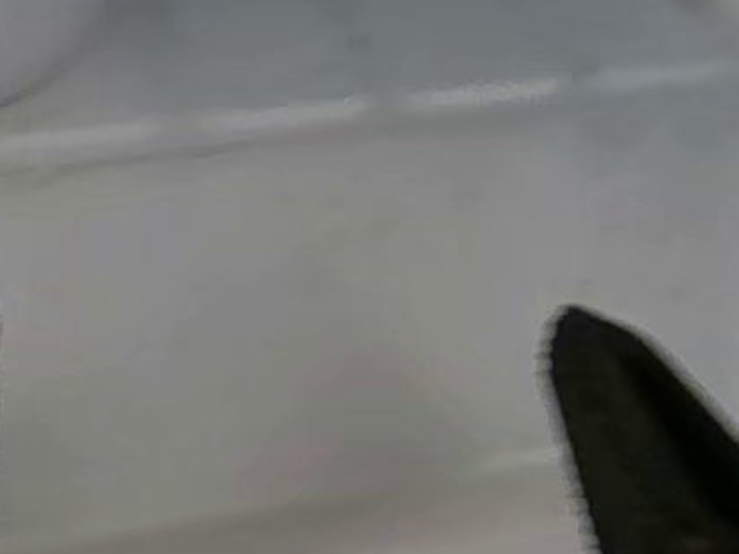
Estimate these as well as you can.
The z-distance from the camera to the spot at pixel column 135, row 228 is 15.8 cm.
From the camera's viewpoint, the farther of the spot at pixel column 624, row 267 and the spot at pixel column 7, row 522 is the spot at pixel column 624, row 267.
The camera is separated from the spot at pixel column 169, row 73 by 17.7 cm.
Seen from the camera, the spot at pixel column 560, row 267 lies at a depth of 16.7 cm.
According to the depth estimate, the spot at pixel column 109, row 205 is 16.0 cm from the camera.
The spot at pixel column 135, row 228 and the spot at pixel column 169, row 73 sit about 3.0 cm from each other.
